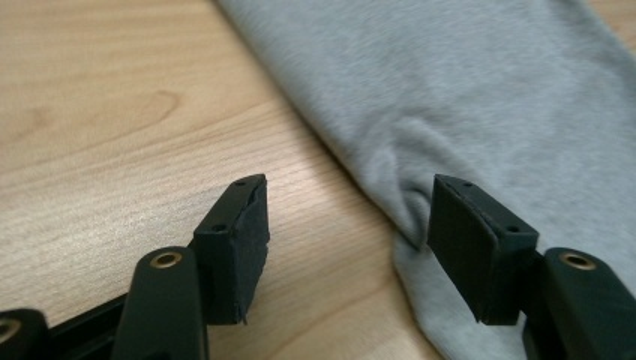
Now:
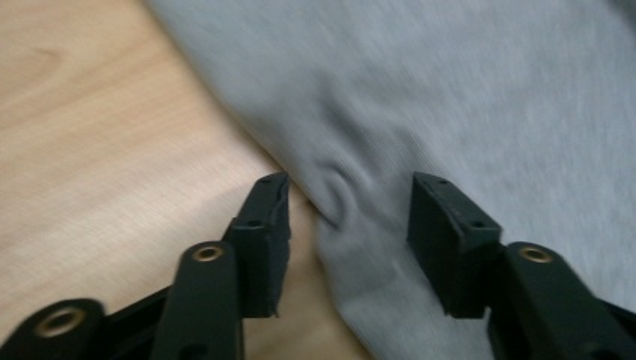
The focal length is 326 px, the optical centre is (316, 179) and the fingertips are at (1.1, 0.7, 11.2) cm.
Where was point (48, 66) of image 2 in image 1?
[168, 107]
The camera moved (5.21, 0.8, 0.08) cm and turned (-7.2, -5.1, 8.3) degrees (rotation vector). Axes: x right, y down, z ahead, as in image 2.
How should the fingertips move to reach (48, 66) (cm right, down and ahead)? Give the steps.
In image 1: (168, 107)
Lens distortion: small
With the camera's turn undone = (168, 107) rotated by (7.2, 5.1, -8.3) degrees = (186, 87)
Parallax in x = 186 - 48 = 138 px
Pixels from centre = 186 - 316 = -130 px
Depth = (focal length × move right - pixels from centre × move ahead) / parallax = (326 × 5.21 - (-130) × 0.08) / 138 = (1698.46 - (-10.4)) / 138 = 1708.86 / 138 = 12.4 cm
Right of the camera = (x - centre x) × depth / focal length = (48 - 316) × 12.4 / 326 = -10.2 cm
Down from the camera = (y - centre y) × depth / focal length = (66 - 179) × 12.4 / 326 = -4.3 cm
Offset = (right, down, depth) - fingertips = (-10.2, -4.3, 12.4) - (1.1, 0.7, 11.2) = (-11.3, -5.0, 1.2) cm
Between the fingers? no
